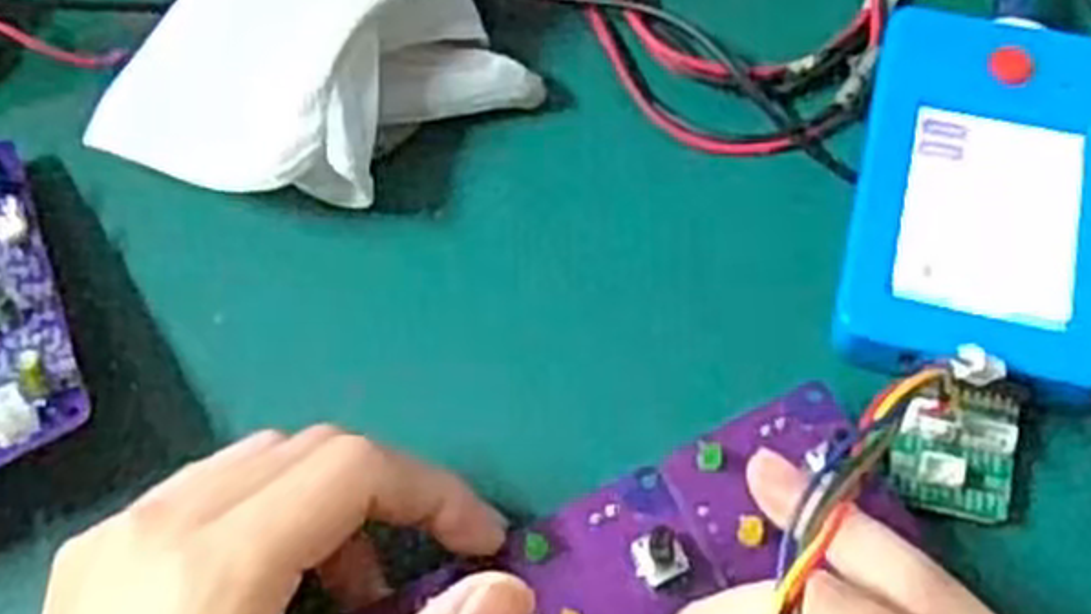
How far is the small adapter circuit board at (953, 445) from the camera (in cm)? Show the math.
Opposite edges: (955, 381), (955, 520)
True size ~ 3.4 cm
Size in the image = 520 - 381 = 139 px
Focal length ~ 1370 px
Distance = focal length * true size / size in the image = 1370 * 3.4 / 139 = 33.5 cm
